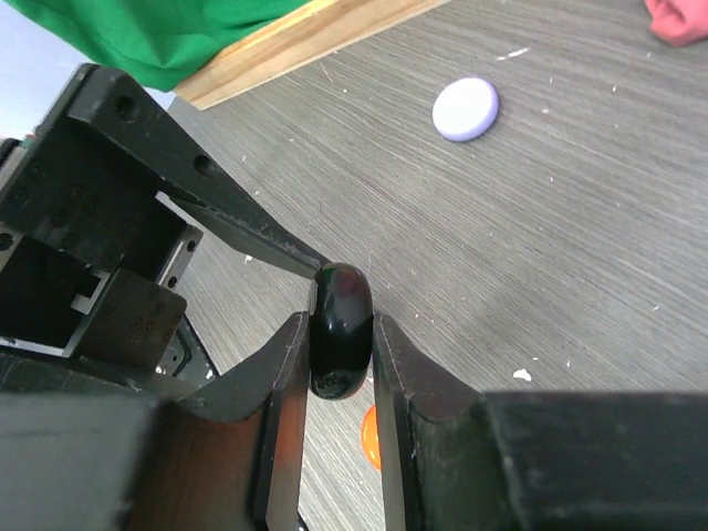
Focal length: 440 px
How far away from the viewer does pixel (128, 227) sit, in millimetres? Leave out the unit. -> 168
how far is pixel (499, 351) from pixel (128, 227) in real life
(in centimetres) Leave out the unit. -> 22.5
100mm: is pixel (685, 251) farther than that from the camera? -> yes
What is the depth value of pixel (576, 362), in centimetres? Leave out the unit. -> 25.3
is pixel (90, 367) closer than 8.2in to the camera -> yes
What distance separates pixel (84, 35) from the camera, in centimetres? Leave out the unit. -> 42.5
